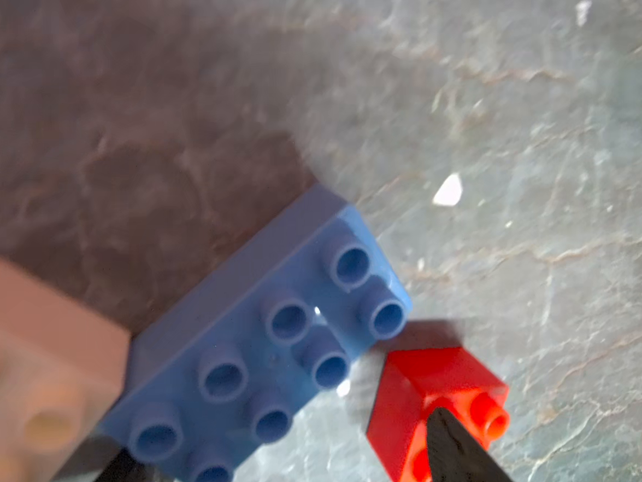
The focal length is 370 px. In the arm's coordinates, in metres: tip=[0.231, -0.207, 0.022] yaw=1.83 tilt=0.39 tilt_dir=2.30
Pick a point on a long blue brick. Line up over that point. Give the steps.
Long blue brick: pixel (261, 339)
Spot straight below the gripper: (285, 393)
Gap right in the picture: about -0.011 m
Gap up in the picture: about 0.032 m
Picture right, in the arm's axes = (cos(yaw), sin(yaw)) = (cos(1.83), sin(1.83)) = (-0.256, 0.967)
Picture up, in the arm's axes = (-sin(yaw), cos(yaw)) = (-0.967, -0.256)
Move = gap right * picture right + gap up * picture up = -0.011 * (-0.256, 0.967) + 0.032 * (-0.967, -0.256) = (-0.028, -0.019) m
Target = tip + move = (0.231, -0.207) + (-0.028, -0.019) = (0.203, -0.226) m
Distance to move = sqrt((-0.028)^2 + (-0.019)^2) = 0.034 m
Lined up before the move (within 0.02 m)? 0.034 >= 0.02, so no
